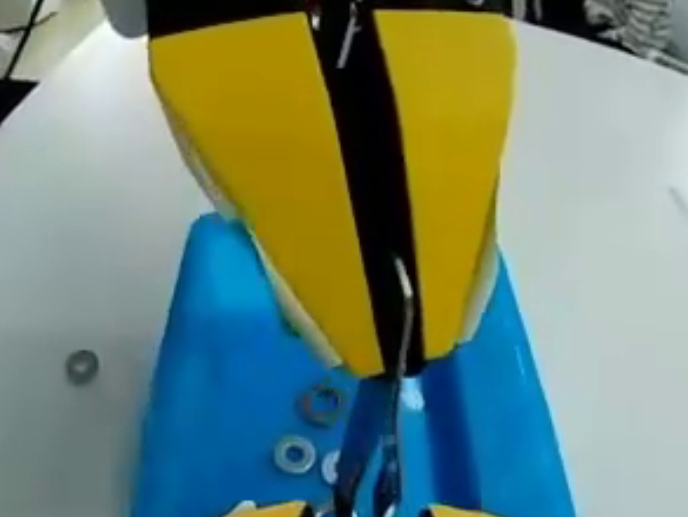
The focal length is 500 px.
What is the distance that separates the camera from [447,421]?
19.0cm

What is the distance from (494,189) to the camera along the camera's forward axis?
0.062 meters

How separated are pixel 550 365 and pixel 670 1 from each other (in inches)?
84.94

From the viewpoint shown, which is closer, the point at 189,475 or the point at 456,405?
the point at 189,475

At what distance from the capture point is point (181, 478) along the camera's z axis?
148 mm

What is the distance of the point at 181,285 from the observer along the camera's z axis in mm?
166

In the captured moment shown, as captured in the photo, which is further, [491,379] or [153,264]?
[153,264]

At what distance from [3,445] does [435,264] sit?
0.194m

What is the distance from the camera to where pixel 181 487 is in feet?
0.487

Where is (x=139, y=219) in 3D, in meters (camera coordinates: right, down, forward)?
(-0.114, -0.022, 0.260)

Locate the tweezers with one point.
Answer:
[374,442]

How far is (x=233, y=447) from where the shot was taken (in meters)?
0.174

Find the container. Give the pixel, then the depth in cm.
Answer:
(184,419), 15.9 cm

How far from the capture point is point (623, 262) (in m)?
0.288

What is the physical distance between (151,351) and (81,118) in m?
0.231

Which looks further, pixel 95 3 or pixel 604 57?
pixel 95 3

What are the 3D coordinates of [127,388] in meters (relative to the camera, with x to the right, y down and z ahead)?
(-0.090, 0.053, 0.187)

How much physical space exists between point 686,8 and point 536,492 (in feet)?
7.868

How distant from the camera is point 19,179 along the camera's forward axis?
275mm
